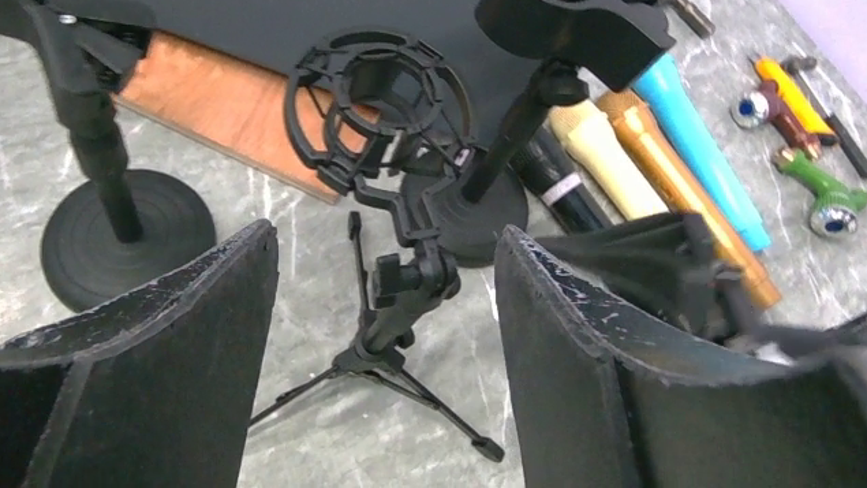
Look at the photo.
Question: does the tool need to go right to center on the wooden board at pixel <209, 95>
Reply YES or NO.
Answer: NO

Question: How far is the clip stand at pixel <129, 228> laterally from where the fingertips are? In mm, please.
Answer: Close to 174 mm to the left.

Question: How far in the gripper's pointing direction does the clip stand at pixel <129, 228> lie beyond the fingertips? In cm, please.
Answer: Still 12.0 cm.

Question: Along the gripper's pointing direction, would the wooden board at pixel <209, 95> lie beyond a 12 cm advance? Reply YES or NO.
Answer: YES

